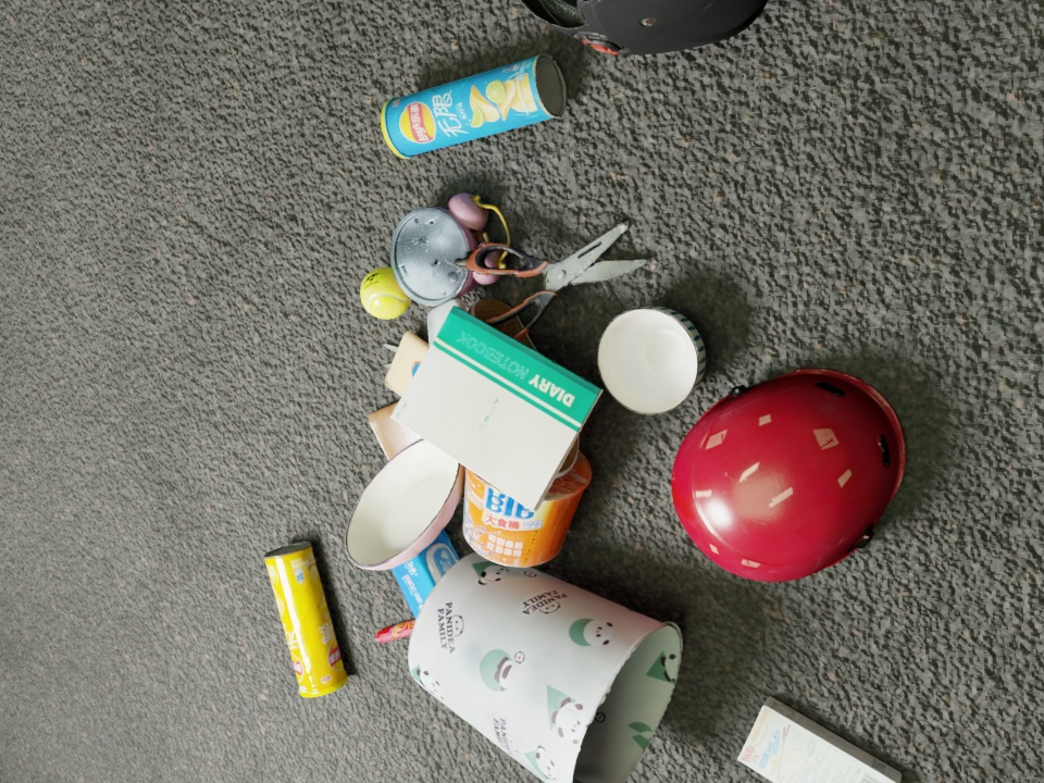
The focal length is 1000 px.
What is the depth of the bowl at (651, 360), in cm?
108.0
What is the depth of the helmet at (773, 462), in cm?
100.3
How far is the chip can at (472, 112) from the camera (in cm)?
113.2
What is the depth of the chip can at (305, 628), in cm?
144.1
